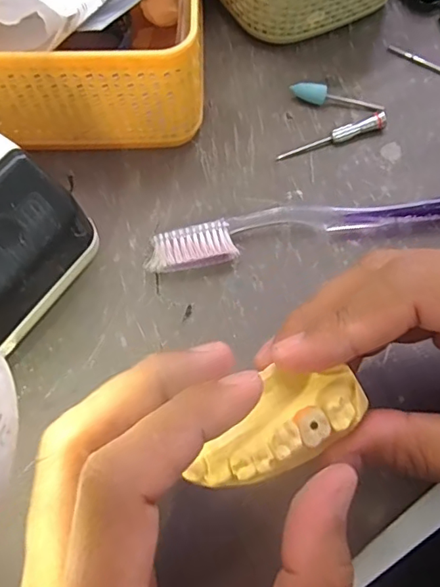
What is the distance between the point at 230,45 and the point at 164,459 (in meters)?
0.24

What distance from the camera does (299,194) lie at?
0.25 metres

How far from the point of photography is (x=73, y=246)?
0.655ft

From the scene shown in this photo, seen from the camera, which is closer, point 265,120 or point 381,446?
point 381,446

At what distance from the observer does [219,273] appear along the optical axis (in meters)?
0.23

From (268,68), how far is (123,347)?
0.560ft

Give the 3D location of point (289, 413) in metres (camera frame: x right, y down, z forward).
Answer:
(0.021, 0.036, 0.160)

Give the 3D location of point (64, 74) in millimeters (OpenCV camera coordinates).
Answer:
(-65, -91, 208)

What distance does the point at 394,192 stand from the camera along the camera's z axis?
0.25m

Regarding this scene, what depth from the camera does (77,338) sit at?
225 millimetres

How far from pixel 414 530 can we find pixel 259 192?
15.7 cm

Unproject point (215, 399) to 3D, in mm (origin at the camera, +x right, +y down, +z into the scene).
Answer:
(-1, 26, 131)

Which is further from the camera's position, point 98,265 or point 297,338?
point 98,265

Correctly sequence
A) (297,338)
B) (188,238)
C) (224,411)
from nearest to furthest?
1. (224,411)
2. (297,338)
3. (188,238)

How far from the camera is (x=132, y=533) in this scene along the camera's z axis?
11.6 cm

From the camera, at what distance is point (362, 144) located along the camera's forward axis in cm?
25.9

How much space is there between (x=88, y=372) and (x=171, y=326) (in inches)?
1.52

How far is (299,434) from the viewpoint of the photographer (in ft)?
0.50

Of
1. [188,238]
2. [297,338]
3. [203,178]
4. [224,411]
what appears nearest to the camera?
[224,411]

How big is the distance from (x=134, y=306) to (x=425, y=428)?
0.415ft

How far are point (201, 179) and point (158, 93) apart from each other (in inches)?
1.94

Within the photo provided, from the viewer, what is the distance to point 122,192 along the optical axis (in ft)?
0.82

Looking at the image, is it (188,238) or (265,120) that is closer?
(188,238)
